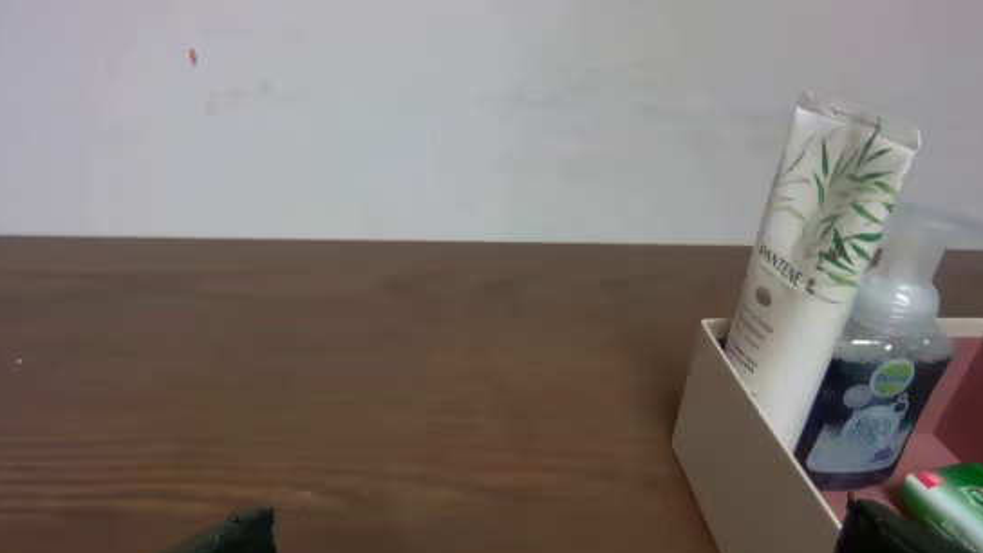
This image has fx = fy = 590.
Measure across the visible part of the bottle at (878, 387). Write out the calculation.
Actual span: about 15.1 cm
Edges: (838, 488), (939, 236)
Apparent span = sqrt((939 - 838)^2 + (488 - 236)^2) = 271 px
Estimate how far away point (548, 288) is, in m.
0.54
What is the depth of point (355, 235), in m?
0.60
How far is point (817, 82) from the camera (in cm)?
57.6
